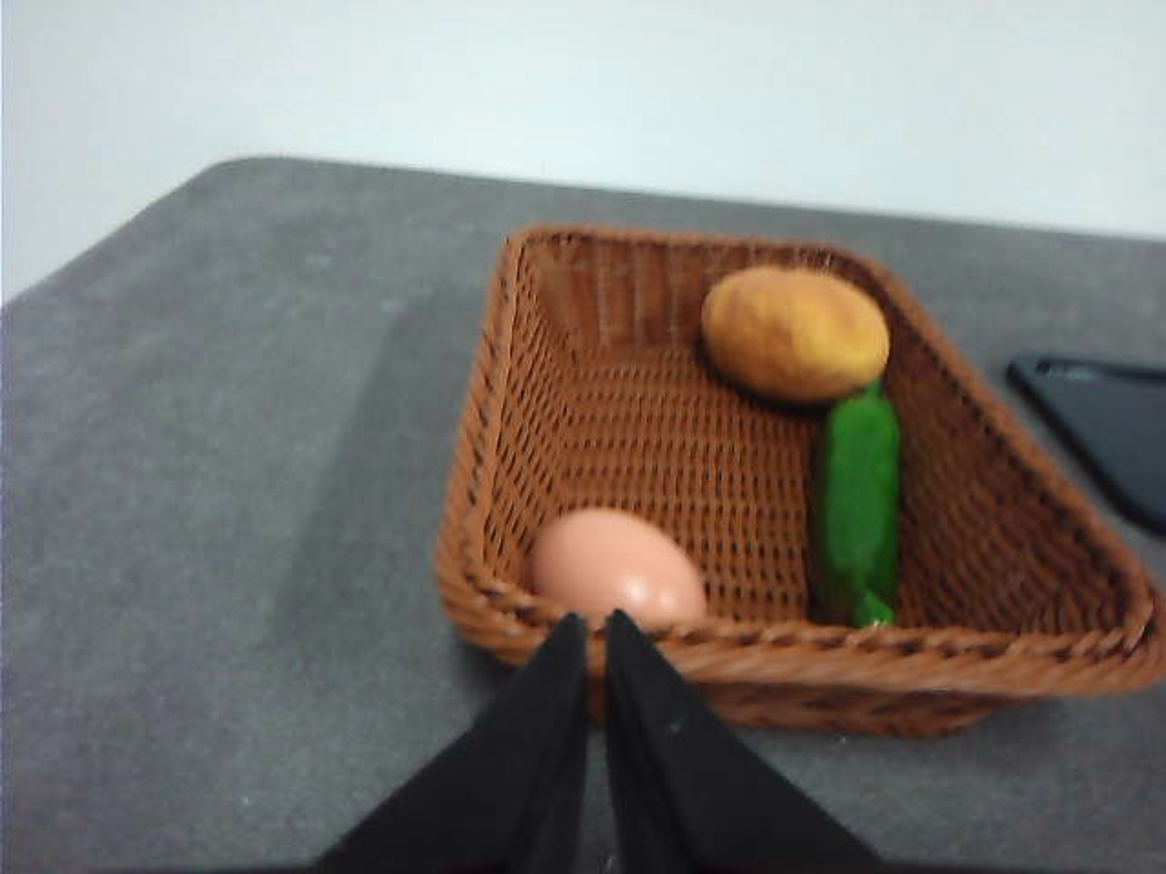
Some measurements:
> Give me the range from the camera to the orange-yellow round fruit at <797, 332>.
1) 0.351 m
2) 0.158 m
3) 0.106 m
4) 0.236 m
1
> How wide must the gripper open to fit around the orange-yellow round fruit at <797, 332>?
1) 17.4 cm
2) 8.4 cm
2
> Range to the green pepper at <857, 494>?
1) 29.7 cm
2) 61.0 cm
1
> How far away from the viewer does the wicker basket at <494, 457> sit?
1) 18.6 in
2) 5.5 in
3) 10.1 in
3
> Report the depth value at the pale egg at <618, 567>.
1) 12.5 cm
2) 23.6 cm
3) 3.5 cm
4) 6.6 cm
2
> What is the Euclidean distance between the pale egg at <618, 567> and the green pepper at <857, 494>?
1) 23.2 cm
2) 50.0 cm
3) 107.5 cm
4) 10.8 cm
4
